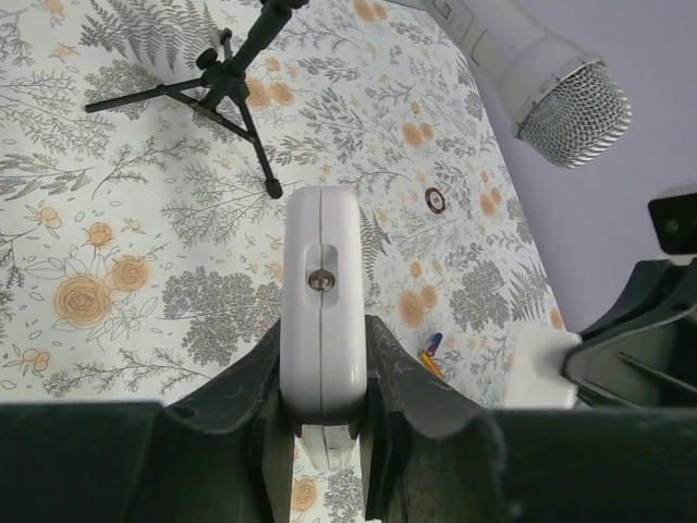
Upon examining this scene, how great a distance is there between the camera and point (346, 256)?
99mm

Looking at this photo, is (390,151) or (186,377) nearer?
(186,377)

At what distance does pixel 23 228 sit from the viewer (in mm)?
340

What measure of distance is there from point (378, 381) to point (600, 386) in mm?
191

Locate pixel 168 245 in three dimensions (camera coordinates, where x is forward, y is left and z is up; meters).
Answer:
(0.407, 0.158, 0.014)

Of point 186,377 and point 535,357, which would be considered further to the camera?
point 186,377

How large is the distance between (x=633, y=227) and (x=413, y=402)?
805 mm

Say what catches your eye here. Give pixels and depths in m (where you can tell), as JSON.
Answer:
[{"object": "small dark ring", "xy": [435, 197]}, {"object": "remote", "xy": [321, 293], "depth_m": 0.096}]

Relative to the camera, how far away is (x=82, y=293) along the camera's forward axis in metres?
0.353

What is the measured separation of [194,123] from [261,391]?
427 mm

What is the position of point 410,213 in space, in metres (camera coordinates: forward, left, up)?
(0.636, -0.083, 0.065)

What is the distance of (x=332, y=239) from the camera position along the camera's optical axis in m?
0.101

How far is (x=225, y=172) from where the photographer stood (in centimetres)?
46.7

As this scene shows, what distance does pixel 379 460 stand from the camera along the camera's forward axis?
0.086m

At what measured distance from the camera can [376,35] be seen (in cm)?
70.3

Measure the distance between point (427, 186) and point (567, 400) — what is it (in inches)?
18.90

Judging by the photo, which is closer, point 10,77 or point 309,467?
point 10,77

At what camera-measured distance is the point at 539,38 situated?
0.219 m
